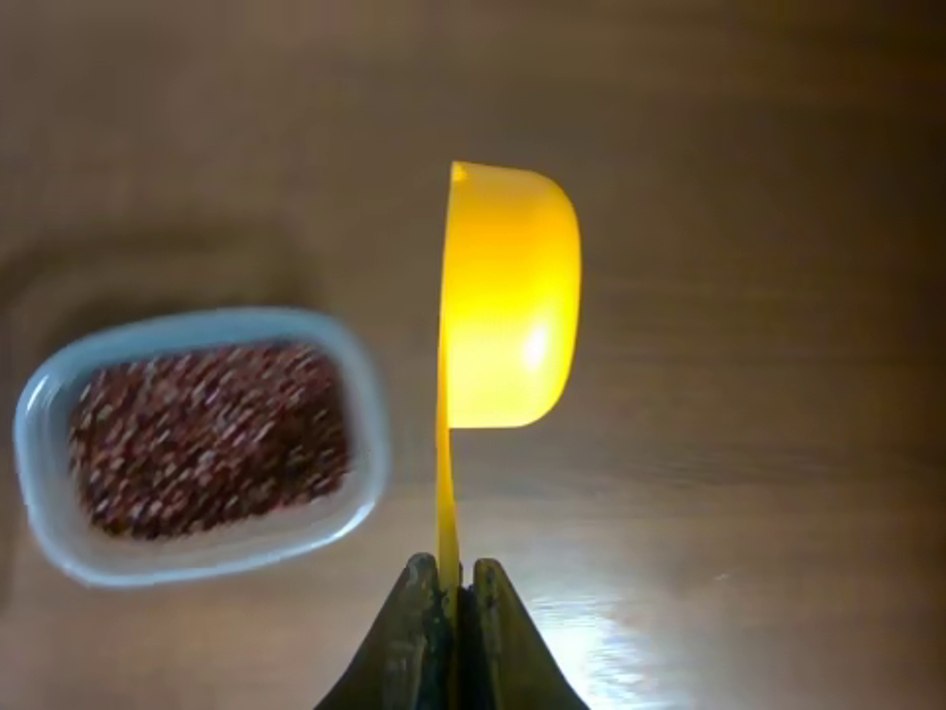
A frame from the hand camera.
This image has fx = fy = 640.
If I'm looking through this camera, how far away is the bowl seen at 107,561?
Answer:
approx. 29.4 cm
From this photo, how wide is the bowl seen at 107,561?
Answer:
approx. 16.4 cm
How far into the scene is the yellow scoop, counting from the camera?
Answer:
approx. 12.3 cm
